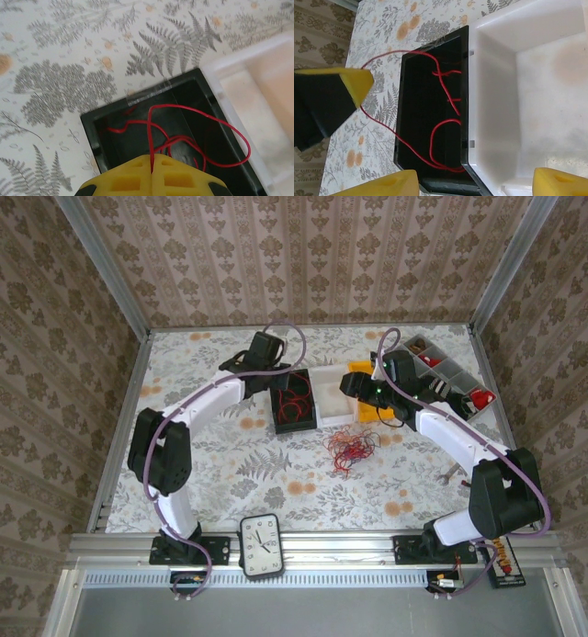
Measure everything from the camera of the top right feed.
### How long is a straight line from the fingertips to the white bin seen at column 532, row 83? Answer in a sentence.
The white bin seen at column 532, row 83 is located 19.6 cm from the end effector's fingertips.

